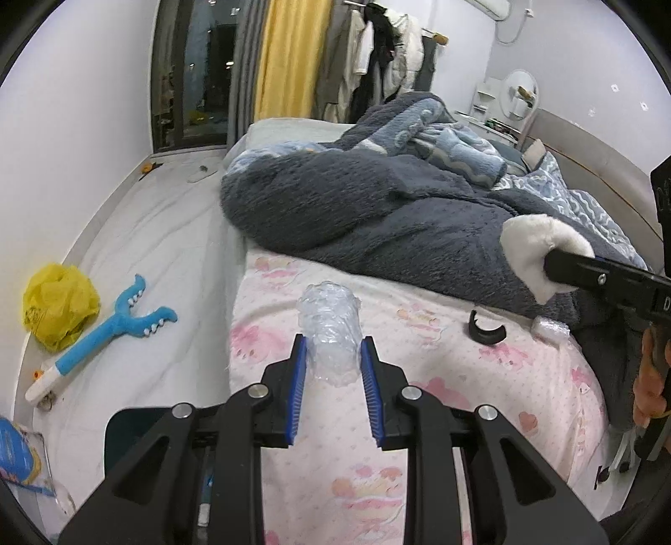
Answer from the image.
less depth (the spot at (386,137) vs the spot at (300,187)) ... The spot at (300,187).
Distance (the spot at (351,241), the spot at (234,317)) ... 14.5 centimetres.
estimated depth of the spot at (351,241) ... 27.5 centimetres.
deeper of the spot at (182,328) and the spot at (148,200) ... The spot at (148,200).
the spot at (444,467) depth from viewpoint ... 4.6 centimetres.
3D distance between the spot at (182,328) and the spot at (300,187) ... 65.4 centimetres.
